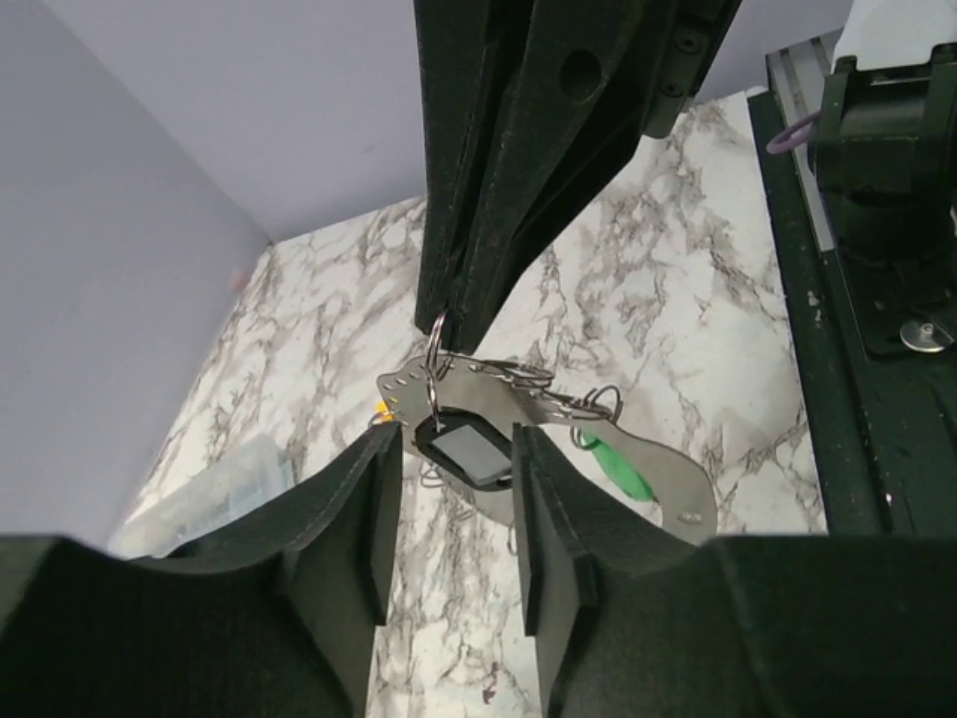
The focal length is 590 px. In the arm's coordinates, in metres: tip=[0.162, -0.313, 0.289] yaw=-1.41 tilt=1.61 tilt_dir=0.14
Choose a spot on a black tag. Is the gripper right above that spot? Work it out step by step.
Black tag: pixel (467, 448)
Spot straight below the gripper: (694, 688)
Error right in the image ~ -0.009 m
Error up in the image ~ 0.014 m
Image right, in the arm's axes = (cos(yaw), sin(yaw)) = (cos(-1.41), sin(-1.41)) = (0.160, -0.987)
Image up, in the arm's axes = (-sin(yaw), cos(yaw)) = (0.987, 0.160)
Move = error right * image right + error up * image up = -0.009 * (0.160, -0.987) + 0.014 * (0.987, 0.160) = (0.012, 0.011) m
Target = tip + move = (0.162, -0.313) + (0.012, 0.011) = (0.174, -0.302) m
Distance to move = sqrt(0.012**2 + 0.011**2) = 0.016 m
Lined up (within 0.02 m)? 0.016 < 0.02, so yes
